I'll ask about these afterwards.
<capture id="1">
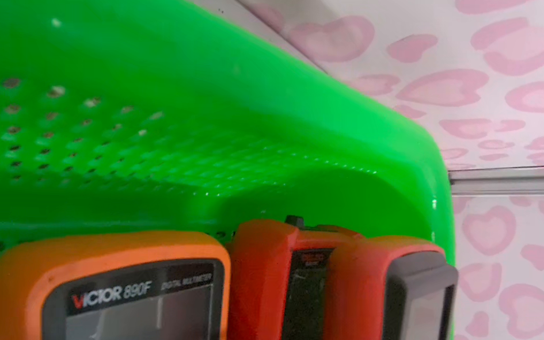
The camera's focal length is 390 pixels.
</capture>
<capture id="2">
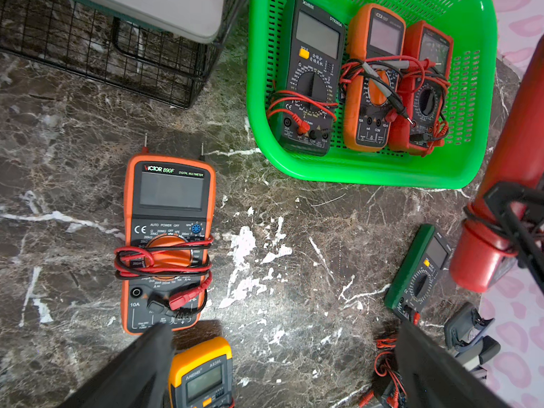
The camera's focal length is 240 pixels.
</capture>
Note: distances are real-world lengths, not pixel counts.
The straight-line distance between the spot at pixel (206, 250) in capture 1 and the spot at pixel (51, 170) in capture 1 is five centimetres.
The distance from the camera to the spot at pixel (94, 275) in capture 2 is twenty-six centimetres.
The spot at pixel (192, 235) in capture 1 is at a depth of fourteen centimetres.
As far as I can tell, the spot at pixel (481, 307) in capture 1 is fifty-six centimetres from the camera.
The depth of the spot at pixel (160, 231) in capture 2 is twenty-four centimetres.
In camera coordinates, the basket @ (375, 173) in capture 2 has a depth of twenty-six centimetres.
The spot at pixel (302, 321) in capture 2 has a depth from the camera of thirty-six centimetres.
